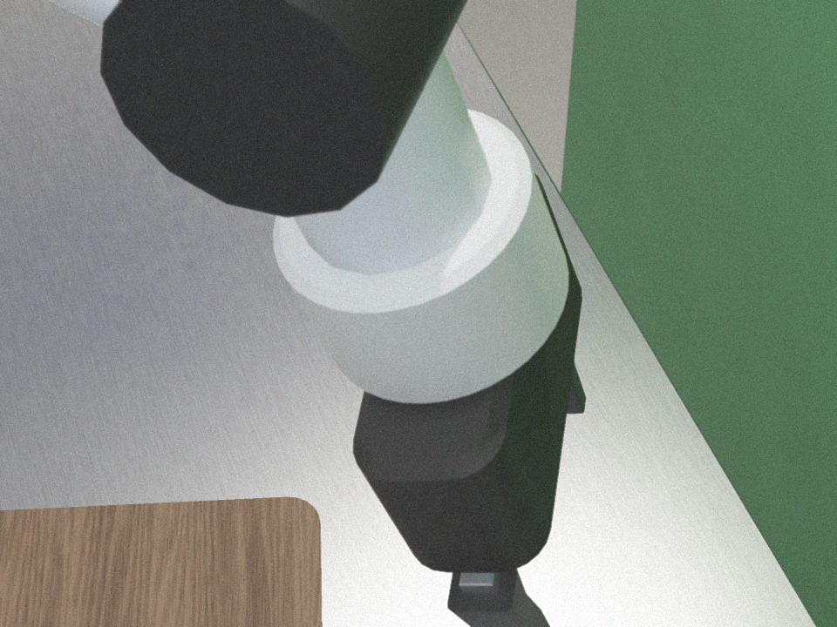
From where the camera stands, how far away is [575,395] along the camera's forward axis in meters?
0.57

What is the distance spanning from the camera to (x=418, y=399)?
17.53 inches

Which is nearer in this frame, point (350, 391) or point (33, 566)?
point (33, 566)

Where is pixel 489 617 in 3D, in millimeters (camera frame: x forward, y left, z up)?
(485, -21, -90)

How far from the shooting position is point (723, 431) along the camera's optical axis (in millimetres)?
1040

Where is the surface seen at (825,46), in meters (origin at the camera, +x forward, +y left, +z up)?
(0.787, -0.196, 0.129)

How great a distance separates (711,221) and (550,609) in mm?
378

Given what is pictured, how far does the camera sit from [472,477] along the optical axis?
0.44 meters

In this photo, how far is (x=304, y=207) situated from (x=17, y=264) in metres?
0.44

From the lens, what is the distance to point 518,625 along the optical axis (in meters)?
0.49

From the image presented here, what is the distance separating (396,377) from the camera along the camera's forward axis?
43.9cm

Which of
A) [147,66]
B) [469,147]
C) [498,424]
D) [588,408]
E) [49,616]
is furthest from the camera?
[588,408]

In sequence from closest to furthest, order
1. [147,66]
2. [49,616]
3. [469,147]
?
[147,66]
[469,147]
[49,616]

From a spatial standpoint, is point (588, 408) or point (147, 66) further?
point (588, 408)

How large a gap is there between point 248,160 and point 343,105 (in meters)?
0.03

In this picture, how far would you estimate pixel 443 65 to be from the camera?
0.40 metres

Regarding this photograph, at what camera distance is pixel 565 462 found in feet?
2.31

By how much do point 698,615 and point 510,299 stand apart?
0.904 feet

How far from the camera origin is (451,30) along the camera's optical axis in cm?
39.5

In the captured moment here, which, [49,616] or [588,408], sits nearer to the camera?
[49,616]

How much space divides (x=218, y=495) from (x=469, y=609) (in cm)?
23.7

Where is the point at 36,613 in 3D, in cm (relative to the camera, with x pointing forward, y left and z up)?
(65.7, 15.4, -12.1)

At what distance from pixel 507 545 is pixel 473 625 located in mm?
43
